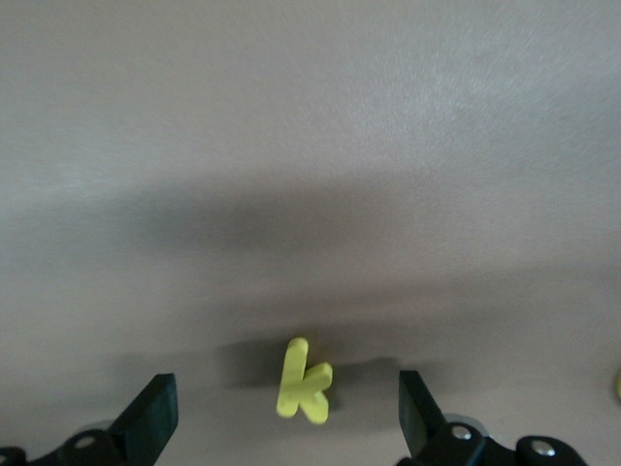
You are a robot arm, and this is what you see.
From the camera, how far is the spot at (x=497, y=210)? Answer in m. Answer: Looks like 0.145 m.
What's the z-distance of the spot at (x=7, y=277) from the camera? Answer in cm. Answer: It's about 16.8 cm away.
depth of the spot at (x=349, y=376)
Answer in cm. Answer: I'd say 16.5 cm.
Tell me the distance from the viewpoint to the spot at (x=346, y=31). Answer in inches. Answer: Around 5.4 in.
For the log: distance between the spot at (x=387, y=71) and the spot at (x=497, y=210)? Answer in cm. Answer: Looks like 6.7 cm.
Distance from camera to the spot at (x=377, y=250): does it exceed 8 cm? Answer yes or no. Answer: Yes
